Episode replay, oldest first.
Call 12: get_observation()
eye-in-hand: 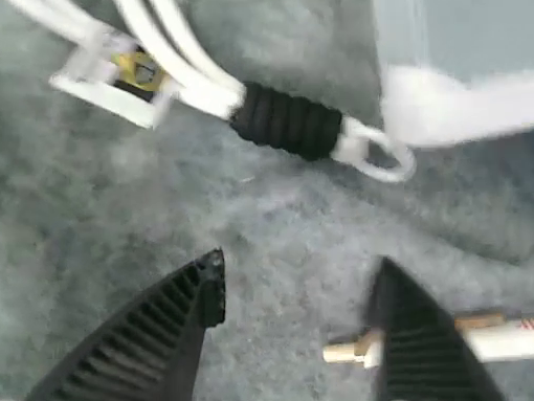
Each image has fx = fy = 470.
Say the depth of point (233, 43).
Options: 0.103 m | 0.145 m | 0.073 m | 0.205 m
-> 0.145 m
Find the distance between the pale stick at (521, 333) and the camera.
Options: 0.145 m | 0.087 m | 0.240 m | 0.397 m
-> 0.145 m
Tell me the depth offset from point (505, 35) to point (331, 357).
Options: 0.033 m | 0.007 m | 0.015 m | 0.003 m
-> 0.033 m
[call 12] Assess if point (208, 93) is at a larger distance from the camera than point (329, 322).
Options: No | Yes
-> No
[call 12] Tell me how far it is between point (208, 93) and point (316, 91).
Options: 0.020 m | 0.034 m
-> 0.034 m
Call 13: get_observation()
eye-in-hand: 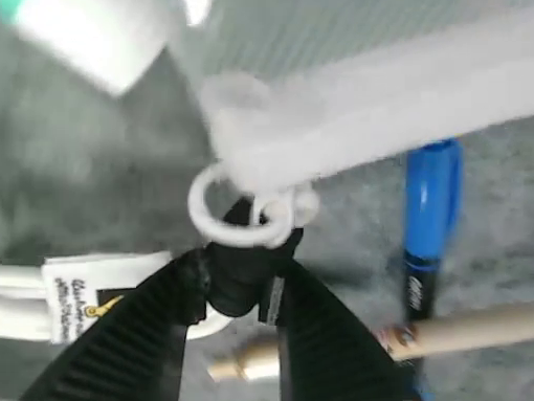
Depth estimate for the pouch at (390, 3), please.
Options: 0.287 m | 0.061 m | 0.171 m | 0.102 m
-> 0.102 m
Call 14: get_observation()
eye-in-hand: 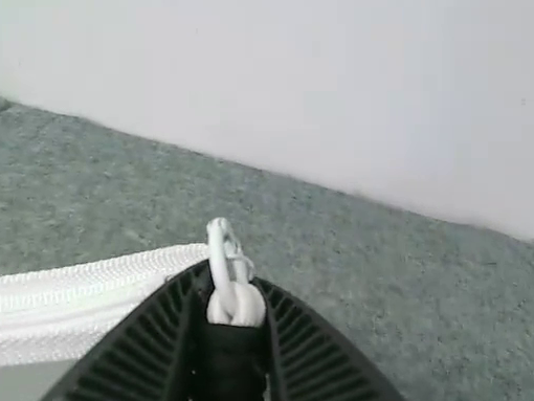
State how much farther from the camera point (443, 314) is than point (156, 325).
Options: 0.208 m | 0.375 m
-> 0.208 m
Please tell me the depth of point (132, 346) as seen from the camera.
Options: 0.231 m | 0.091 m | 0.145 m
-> 0.091 m
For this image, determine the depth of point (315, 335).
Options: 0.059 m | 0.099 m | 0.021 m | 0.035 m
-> 0.099 m
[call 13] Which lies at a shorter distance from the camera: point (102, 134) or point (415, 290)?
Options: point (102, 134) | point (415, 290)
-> point (102, 134)
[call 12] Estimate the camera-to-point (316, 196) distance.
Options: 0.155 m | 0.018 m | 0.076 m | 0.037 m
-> 0.155 m
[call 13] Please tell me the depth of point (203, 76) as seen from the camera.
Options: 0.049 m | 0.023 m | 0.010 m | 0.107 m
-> 0.107 m
